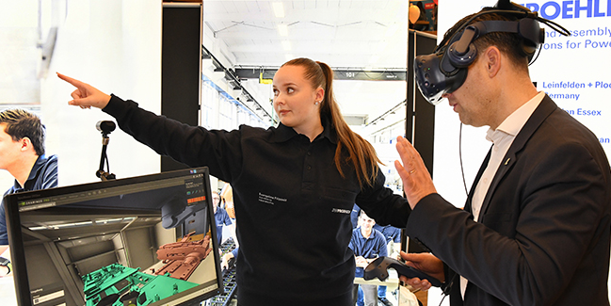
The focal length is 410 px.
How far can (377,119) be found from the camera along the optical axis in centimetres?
312

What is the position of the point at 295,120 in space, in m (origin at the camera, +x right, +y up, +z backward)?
(-0.04, 0.13, -1.59)

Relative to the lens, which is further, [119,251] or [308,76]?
[308,76]

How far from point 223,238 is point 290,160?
6.55 ft

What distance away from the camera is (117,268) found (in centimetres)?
101

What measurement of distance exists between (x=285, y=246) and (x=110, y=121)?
71cm

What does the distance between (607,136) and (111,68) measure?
284cm

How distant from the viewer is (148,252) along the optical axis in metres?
1.08

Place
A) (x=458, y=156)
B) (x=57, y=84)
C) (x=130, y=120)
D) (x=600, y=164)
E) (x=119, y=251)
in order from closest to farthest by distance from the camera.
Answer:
1. (x=600, y=164)
2. (x=119, y=251)
3. (x=130, y=120)
4. (x=57, y=84)
5. (x=458, y=156)

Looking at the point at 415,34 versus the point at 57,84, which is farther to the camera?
the point at 415,34

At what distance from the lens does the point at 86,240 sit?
96 cm

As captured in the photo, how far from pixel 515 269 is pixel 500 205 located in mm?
180

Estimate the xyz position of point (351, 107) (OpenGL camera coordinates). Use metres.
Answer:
(0.31, 0.30, -2.77)

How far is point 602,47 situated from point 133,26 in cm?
269

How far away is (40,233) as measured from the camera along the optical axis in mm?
881

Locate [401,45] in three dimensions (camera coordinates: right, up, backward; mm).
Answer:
(639, 715, -2777)

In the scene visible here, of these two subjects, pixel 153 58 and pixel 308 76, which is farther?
pixel 153 58

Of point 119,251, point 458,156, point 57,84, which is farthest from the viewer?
point 458,156

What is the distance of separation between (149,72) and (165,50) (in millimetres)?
377

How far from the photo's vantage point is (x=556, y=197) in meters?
0.80

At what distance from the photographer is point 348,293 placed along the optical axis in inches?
62.6

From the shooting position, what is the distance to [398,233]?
3.14 m

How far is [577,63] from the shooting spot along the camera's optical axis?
2.38 m
